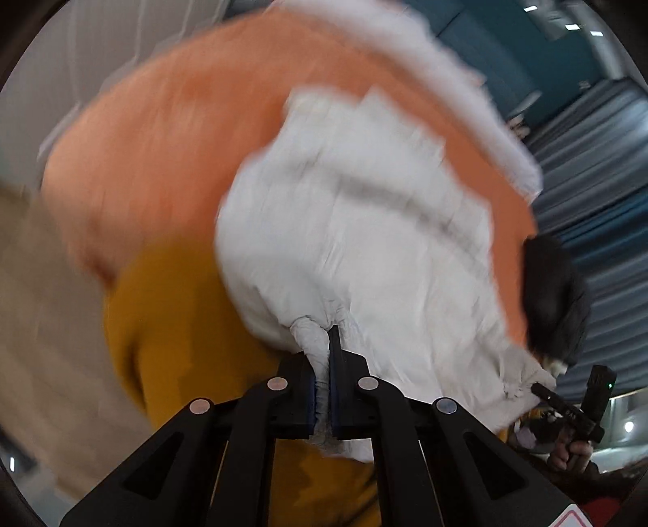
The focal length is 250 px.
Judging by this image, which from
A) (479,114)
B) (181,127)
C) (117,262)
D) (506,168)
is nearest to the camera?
(117,262)

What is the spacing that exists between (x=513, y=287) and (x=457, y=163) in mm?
411

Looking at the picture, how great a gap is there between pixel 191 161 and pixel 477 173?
860 mm

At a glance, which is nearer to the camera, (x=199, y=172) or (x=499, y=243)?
(x=199, y=172)

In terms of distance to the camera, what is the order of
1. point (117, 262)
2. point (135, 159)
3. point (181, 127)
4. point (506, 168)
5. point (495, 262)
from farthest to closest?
1. point (506, 168)
2. point (495, 262)
3. point (181, 127)
4. point (135, 159)
5. point (117, 262)

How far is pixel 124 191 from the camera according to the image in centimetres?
20.4

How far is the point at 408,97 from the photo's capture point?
65.2 centimetres

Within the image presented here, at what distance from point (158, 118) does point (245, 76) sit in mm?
192

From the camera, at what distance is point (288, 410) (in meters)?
0.070

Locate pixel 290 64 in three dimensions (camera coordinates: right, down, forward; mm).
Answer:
(-76, -457, 411)

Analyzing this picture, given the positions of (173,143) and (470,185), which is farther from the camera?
(470,185)

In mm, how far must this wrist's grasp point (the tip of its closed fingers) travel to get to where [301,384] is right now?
50

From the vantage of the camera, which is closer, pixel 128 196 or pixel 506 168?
pixel 128 196

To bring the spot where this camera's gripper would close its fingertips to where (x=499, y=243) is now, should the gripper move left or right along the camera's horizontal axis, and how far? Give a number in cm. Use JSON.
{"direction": "right", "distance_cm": 52.3}

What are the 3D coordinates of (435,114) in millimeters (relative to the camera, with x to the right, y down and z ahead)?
(409, -572, 720)

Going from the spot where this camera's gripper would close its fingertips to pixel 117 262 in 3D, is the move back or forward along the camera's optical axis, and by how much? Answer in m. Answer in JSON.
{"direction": "forward", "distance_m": 0.056}

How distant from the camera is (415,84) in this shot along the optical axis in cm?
76.9

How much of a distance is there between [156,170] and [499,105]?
217.9cm

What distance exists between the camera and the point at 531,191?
106.3 centimetres

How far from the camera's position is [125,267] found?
19.1cm

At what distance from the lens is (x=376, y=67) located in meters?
0.643

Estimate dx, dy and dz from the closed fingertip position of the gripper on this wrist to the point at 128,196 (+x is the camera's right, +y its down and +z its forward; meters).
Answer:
(-0.217, -0.118, 0.075)

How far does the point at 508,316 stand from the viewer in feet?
1.712

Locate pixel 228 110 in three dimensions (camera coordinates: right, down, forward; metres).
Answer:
(-0.142, -0.238, 0.295)

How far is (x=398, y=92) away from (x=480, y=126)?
1.654 ft

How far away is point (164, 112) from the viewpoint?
0.244m

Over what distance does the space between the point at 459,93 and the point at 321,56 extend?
65.4 centimetres
